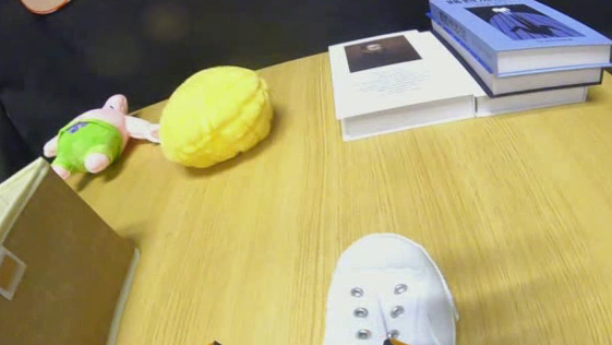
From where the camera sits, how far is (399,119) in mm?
400

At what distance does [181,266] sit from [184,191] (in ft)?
0.450

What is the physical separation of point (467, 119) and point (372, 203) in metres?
0.174

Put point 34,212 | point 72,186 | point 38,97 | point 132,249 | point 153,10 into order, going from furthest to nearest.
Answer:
point 38,97, point 153,10, point 72,186, point 132,249, point 34,212

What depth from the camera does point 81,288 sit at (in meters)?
0.274

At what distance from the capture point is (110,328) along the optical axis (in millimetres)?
292

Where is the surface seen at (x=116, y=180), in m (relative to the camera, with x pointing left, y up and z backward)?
(0.317, -0.010, -0.541)

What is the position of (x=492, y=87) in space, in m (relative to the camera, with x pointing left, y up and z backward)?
(-0.205, 0.111, -0.350)

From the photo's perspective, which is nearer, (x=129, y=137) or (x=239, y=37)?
(x=129, y=137)

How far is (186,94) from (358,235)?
287mm

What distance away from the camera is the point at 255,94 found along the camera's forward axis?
0.427 meters

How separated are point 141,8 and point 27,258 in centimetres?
71.3

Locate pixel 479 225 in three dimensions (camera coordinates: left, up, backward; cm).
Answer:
(-14.7, -4.9, -27.6)

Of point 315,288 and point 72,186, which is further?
point 72,186

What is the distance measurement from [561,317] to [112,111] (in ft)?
2.361

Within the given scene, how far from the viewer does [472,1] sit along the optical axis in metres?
0.463

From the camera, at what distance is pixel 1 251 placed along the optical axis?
196mm

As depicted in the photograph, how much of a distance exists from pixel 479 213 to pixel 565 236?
0.083 metres

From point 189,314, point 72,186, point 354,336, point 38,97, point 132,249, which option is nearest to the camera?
point 354,336

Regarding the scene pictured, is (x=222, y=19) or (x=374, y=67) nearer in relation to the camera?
(x=374, y=67)

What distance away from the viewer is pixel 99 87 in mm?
849

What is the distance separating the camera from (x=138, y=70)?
810mm

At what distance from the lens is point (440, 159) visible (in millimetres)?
351
